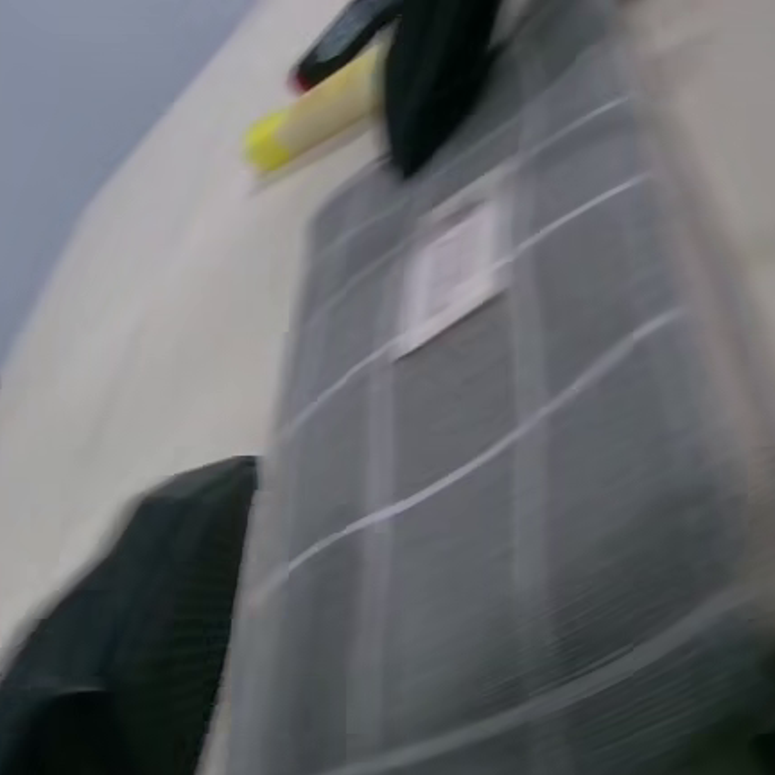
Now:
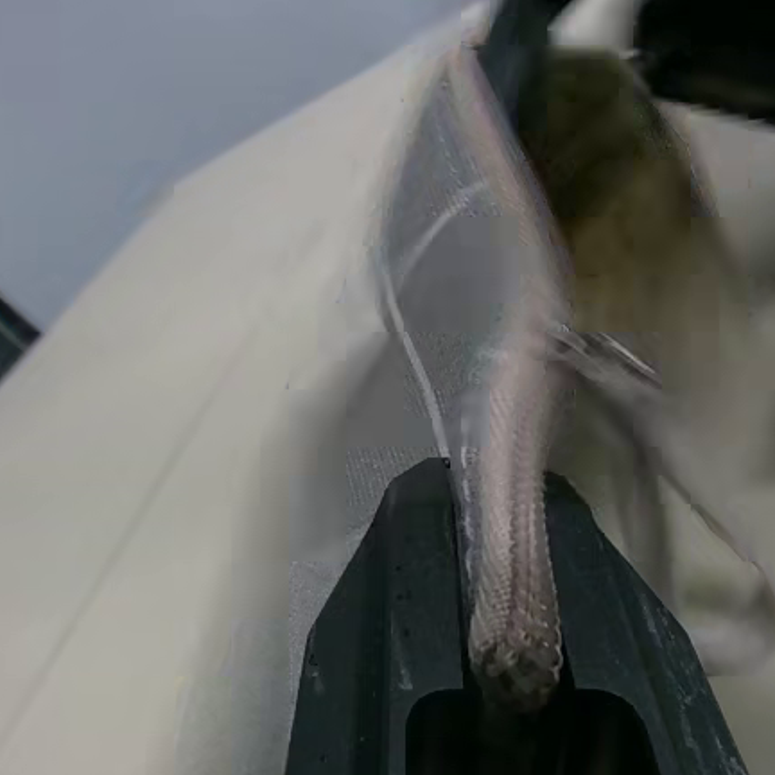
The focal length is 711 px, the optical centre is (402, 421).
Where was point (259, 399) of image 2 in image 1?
[158, 351]
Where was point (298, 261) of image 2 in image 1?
[178, 232]
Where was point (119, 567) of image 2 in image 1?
[74, 521]
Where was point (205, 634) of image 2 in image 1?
hidden
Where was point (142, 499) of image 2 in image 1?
[84, 465]
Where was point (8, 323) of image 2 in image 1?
out of view
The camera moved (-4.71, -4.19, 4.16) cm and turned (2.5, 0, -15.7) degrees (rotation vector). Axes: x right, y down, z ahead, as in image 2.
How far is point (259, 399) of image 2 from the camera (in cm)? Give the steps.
Same point in image 1: (158, 351)
Lens distortion: small
Corrected for the turn = (158, 351) rotated by (-2.5, 0, 15.7) degrees = (183, 319)
Parallax in y = 319 - 399 = -80 px
Pixels from centre = 319 - 421 = -102 px
Depth = (focal length * move down - pixels from centre * move ahead) / parallax = (711 * (-4.19) - (-102) * 4.16) / (-80) = (-2979.09 - (-424.32)) / (-80) = -2554.77 / (-80) = 31.9 cm
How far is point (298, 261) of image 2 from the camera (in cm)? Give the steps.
Same point in image 1: (178, 232)
Lens distortion: small
Corrected for the turn = (178, 232) rotated by (-2.5, 0, 15.7) degrees = (235, 212)
Parallax in x = 235 - 298 = -63 px
Pixels from centre = 235 - 402 = -167 px
Depth = (focal length * move right - pixels from centre * move ahead) / parallax = (711 * (-4.71) - (-167) * 4.16) / (-63) = (-3348.81 - (-694.72)) / (-63) = -2654.09 / (-63) = 42.1 cm
